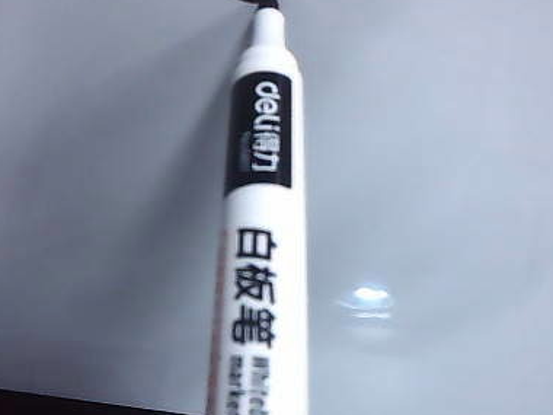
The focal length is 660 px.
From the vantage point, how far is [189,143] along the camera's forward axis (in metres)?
0.199

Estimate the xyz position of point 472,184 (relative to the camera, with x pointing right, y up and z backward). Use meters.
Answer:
(0.054, 0.006, -0.180)

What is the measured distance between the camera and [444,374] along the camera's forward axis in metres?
0.258

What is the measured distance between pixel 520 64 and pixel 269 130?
66mm

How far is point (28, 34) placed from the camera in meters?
0.185

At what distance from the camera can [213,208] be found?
0.219 metres

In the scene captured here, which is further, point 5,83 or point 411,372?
point 411,372

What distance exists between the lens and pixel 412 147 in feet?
0.577

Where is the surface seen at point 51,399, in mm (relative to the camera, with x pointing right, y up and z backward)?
(-131, -113, -396)

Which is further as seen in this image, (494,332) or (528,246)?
(494,332)

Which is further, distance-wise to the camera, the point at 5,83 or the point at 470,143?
the point at 5,83

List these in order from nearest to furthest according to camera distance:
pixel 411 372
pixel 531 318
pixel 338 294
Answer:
pixel 531 318 → pixel 338 294 → pixel 411 372

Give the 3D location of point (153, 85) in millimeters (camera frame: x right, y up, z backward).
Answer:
(-33, 33, -185)

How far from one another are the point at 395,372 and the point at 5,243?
0.164m

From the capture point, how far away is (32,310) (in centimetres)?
31.2

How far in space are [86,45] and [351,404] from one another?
19.4 centimetres

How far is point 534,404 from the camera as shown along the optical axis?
0.256 metres

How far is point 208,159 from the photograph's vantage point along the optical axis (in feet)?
0.661

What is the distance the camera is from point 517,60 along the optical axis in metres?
0.148

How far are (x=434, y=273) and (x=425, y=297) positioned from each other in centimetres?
1.4

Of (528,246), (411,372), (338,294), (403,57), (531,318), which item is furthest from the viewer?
(411,372)

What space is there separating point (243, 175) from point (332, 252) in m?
0.107
